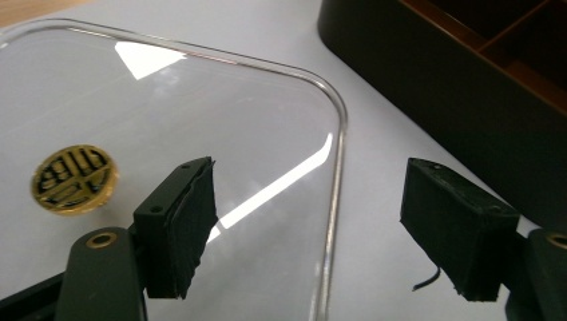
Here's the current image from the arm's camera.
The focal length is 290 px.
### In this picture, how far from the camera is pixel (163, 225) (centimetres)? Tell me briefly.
Looks like 6.4cm.

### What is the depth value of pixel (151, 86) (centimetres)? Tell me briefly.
Looks like 19.7cm.

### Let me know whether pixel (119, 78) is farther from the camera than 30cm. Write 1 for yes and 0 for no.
0

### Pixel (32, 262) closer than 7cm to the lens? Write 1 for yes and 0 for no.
0

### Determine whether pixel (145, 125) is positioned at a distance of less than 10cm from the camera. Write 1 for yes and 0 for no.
0

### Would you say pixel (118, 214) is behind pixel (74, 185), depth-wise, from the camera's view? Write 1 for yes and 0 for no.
1

